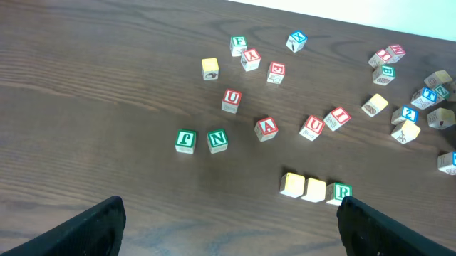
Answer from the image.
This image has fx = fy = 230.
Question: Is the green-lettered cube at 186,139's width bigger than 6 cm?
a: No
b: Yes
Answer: a

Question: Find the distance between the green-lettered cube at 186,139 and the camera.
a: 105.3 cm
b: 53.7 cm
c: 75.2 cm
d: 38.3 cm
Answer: d

